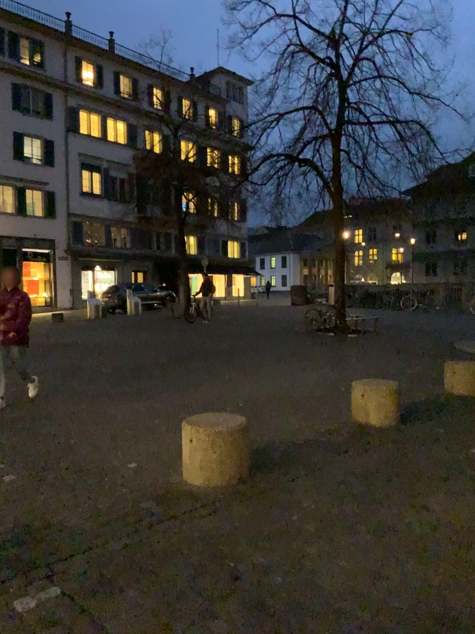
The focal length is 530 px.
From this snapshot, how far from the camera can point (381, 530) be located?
3.00m

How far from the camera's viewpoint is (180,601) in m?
2.29

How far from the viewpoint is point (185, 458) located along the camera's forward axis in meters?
3.71

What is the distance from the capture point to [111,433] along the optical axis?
482 cm

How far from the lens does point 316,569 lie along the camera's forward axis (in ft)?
8.43

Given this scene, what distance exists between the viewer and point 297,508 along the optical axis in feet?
10.8

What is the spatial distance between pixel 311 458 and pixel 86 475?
68.5 inches

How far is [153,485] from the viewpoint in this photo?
3.62 m

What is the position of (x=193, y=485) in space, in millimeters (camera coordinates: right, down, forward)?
(-299, 1206, 3615)

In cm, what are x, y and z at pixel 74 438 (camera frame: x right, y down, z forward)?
(-144, 114, 465)

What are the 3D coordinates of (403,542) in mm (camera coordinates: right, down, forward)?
(908, 1263, 2859)

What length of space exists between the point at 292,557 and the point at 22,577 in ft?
4.29

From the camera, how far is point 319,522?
3.09m

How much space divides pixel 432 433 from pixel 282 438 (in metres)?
1.43

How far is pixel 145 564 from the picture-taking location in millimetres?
2594
